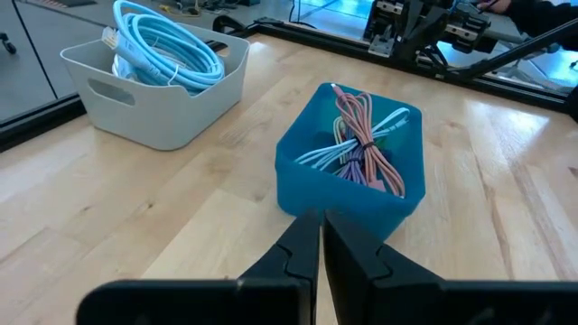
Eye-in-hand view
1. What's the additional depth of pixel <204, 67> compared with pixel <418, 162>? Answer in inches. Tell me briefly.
About 4.8 in further away.
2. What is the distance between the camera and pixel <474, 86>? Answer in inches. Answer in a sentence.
It's 25.0 in away.
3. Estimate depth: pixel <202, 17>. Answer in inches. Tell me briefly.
145.4 in, roughly.
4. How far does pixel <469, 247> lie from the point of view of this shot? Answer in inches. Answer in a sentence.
The depth is 11.0 in.
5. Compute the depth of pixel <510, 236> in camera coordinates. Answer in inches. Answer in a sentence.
Pixel <510, 236> sits about 11.8 in away.
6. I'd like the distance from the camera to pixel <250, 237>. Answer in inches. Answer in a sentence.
I'd say 10.0 in.
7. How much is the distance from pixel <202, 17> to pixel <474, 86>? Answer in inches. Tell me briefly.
Best guess: 150.5 in.
